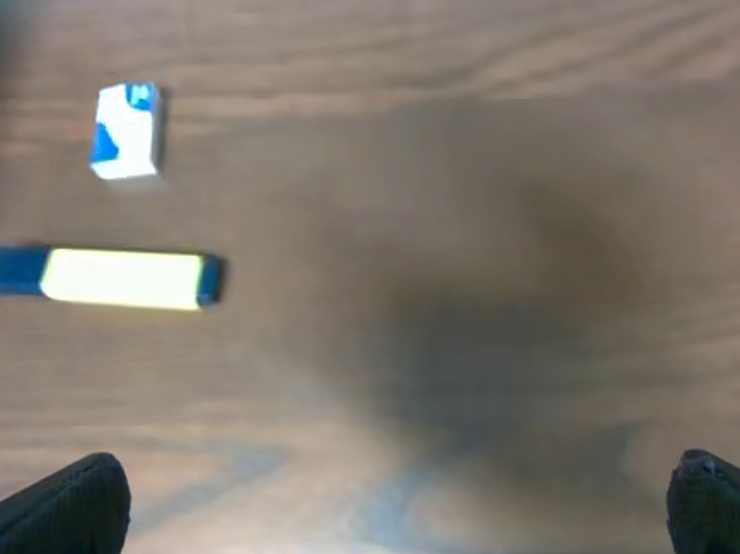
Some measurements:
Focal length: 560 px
Advance the TCP 30 cm along its approach direction: would it remain short of the yellow-blue marker seen at (106, 278)?
A. No
B. Yes

A. No

In the gripper's camera frame: up or down to point at the white-blue eraser seen at (123, 130)?
A. down
B. up

B. up

What lateral offset do the fingertips have to make up to be aligned with the white-blue eraser seen at (123, 130)?
A. 14.8 cm left
B. 14.8 cm right

A. 14.8 cm left

How much further along its pointing direction must the tool tip go to reach the level of the white-blue eraser seen at (123, 130)?
A. 48.4 cm
B. 11.5 cm
C. 23.6 cm
D. 99.3 cm

C. 23.6 cm

Left of the end effector or right of it, where's the yellow-blue marker seen at (106, 278)?
A. right
B. left

B. left

